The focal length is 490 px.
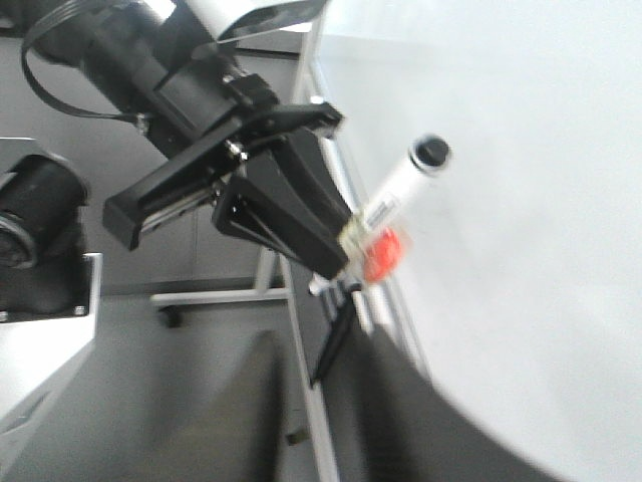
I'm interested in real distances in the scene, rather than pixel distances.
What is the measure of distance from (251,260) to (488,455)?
125.2cm

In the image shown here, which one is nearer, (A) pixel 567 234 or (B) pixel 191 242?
(A) pixel 567 234

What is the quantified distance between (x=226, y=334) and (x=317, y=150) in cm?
117.0

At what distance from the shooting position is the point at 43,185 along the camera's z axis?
42.9 centimetres

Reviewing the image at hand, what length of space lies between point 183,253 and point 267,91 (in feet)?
3.427

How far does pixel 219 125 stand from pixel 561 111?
19.9 centimetres

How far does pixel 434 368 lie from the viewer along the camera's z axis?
441mm

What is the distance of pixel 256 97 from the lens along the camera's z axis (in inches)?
9.54

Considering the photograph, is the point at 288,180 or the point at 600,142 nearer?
the point at 288,180

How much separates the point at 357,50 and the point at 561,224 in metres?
0.405

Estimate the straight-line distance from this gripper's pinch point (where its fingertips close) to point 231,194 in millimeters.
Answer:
140

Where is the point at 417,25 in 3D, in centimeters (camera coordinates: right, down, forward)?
(8.8, -19.4, 46.7)

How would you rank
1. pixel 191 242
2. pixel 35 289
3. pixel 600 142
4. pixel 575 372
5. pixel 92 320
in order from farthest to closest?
pixel 191 242
pixel 92 320
pixel 35 289
pixel 575 372
pixel 600 142

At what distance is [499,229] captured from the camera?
0.352 metres

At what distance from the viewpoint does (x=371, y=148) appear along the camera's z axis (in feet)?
1.894

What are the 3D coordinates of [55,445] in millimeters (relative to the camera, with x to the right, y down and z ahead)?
(-582, 464, 1071)

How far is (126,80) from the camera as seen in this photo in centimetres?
25.4

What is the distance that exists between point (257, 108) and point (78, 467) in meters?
1.097

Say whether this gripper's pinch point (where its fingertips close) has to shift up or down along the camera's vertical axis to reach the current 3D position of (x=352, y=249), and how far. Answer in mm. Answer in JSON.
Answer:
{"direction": "up", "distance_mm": 23}

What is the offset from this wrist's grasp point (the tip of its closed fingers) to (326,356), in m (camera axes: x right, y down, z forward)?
(0.001, 0.165, 0.651)

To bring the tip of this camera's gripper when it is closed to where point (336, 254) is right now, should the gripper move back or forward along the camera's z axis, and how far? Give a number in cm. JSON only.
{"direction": "forward", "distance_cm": 12.3}

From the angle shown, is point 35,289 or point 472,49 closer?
point 472,49

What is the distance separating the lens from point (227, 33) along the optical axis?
21.6cm

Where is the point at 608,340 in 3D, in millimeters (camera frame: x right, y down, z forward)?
(152, 59, 266)

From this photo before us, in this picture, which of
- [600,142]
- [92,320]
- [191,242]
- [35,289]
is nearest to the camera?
[600,142]

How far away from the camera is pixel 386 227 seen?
0.235 m

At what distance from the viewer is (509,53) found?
0.338 metres
